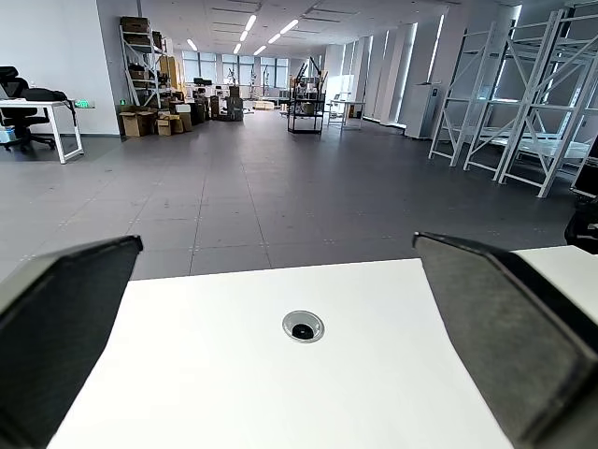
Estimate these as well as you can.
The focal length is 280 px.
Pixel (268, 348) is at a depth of 37.6 centimeters.
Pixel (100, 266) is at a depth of 7.5 centimeters.
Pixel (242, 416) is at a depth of 29.5 centimeters.
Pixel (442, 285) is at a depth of 8.1 centimeters.
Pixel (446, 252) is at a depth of 7.8 centimeters.
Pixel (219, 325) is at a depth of 41.1 centimeters.
